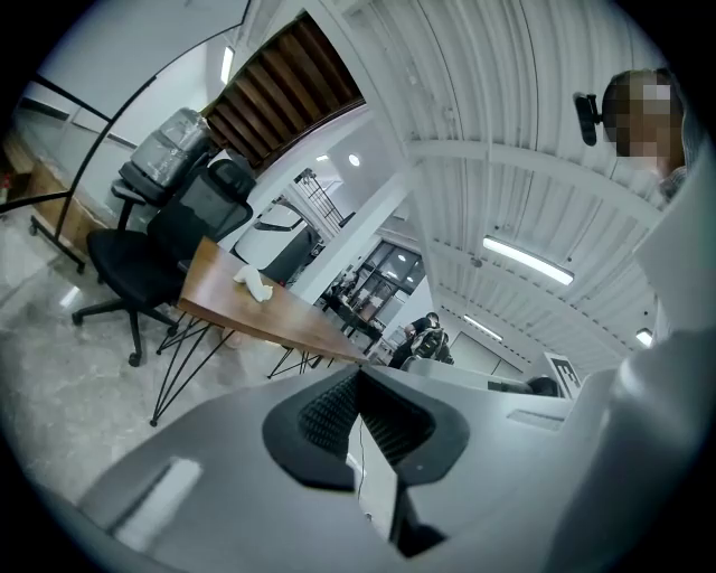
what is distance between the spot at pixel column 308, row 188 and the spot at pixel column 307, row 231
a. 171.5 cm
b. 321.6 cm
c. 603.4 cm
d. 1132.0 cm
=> c
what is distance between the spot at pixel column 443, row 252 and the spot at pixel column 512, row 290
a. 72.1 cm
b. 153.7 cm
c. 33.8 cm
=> b
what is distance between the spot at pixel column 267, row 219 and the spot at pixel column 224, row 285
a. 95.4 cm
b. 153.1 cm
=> b
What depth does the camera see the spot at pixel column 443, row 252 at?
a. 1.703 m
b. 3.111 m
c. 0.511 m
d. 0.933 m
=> b
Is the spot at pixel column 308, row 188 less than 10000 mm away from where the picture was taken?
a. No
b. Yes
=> b
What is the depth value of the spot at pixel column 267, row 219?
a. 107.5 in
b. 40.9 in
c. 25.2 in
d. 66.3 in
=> d
